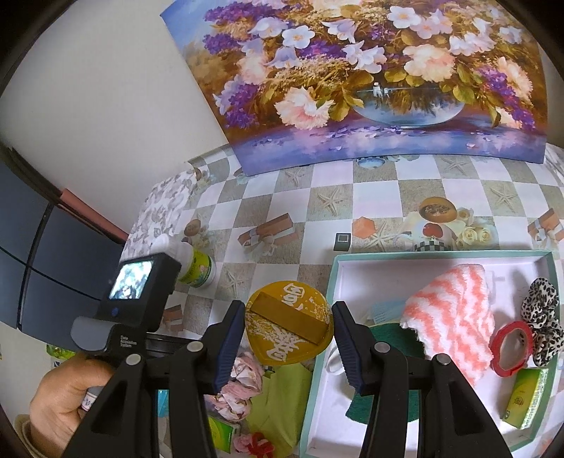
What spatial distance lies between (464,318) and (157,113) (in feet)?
2.19

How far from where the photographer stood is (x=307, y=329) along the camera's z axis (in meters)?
0.11

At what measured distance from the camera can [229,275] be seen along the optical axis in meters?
0.32

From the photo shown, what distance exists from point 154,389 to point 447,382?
111 millimetres

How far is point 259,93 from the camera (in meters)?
0.26

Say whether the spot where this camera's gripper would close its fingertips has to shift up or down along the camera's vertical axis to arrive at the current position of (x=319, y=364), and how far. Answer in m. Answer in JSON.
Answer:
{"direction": "down", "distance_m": 0.079}

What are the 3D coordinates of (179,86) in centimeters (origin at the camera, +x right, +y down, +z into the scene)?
(-23.0, -35.0, 32.6)

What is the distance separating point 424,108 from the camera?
0.20 meters

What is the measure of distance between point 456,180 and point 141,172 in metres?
0.88

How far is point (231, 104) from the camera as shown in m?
0.29

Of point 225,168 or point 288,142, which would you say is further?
point 225,168

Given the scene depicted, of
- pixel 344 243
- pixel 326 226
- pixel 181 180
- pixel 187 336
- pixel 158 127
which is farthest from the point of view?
pixel 181 180

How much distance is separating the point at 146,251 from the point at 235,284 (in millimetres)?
337

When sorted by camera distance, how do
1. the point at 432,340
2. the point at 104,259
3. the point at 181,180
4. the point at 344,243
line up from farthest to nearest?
1. the point at 104,259
2. the point at 181,180
3. the point at 344,243
4. the point at 432,340

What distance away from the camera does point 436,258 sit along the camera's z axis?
186 millimetres

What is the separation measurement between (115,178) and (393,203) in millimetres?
996

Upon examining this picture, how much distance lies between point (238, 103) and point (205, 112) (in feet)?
0.55

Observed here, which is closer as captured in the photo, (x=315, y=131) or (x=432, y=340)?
(x=432, y=340)

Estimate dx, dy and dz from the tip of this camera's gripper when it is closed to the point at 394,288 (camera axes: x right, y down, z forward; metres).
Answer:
(0.116, 0.007, 0.079)

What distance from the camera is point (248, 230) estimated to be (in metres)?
0.34

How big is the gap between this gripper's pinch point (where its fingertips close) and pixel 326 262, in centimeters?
14.3

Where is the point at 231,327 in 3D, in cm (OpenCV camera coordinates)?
(-2.5, 3.6, 9.3)

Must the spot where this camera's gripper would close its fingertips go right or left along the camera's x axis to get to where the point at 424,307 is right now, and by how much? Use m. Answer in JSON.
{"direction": "right", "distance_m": 0.085}

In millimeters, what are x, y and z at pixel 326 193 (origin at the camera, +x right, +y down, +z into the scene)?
(60, -79, 305)

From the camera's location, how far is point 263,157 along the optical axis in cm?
35.9

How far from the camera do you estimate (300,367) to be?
0.698ft
